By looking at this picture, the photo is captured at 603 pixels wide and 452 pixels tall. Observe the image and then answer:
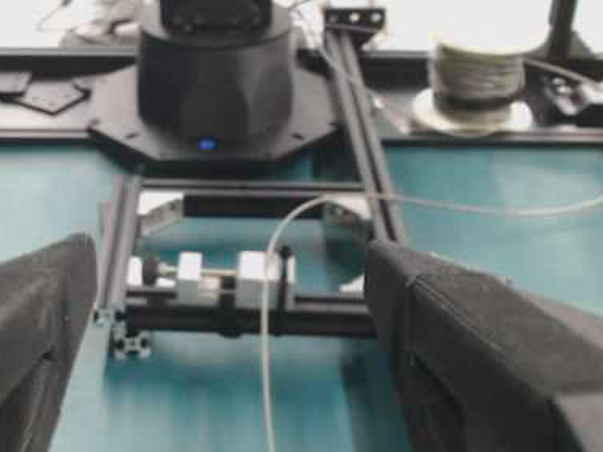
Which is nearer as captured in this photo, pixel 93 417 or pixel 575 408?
pixel 575 408

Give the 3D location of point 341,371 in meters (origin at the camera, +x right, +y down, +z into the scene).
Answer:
(0.023, 0.084, 0.589)

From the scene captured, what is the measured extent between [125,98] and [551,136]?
0.348 meters

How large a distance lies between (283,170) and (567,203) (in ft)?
0.691

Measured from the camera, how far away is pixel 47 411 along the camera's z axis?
138mm

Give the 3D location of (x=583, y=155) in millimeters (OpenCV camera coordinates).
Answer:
(225, -57, 839)

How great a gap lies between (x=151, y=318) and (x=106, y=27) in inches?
19.63

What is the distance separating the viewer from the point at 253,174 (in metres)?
0.772

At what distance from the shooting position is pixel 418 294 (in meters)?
0.138

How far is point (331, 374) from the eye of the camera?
1.922 ft

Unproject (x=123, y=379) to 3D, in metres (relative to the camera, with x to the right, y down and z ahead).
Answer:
(-0.100, 0.087, 0.568)

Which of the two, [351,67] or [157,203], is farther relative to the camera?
[351,67]

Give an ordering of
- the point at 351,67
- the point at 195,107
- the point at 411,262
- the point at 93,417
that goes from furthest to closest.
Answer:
the point at 351,67 > the point at 195,107 > the point at 93,417 > the point at 411,262

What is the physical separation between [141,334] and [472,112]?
1.256 feet

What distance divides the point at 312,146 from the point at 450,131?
121mm

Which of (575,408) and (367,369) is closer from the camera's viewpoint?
(575,408)

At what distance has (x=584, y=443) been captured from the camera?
3.60 inches

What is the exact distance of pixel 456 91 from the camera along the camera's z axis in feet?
2.769

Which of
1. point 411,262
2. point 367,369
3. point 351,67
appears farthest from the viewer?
point 351,67

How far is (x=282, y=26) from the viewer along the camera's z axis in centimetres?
77.6

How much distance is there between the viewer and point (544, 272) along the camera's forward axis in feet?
2.276

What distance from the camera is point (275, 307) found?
589 mm

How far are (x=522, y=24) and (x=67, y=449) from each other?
0.546 metres
